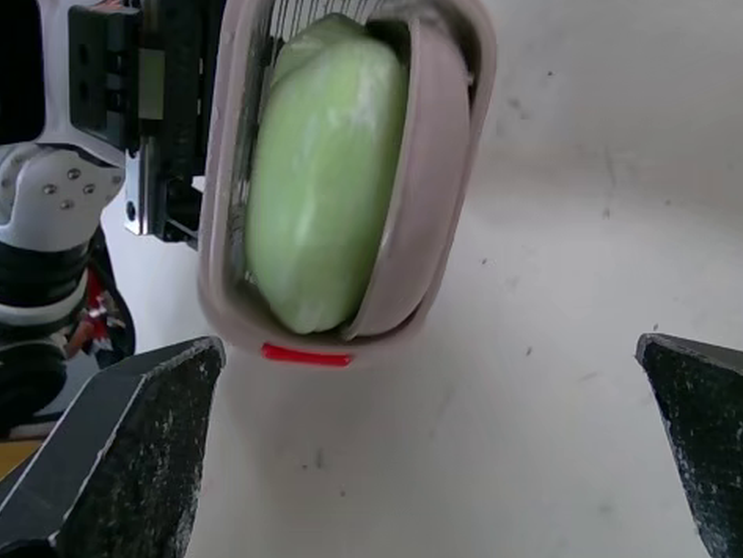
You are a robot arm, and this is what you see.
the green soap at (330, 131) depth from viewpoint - 9 cm
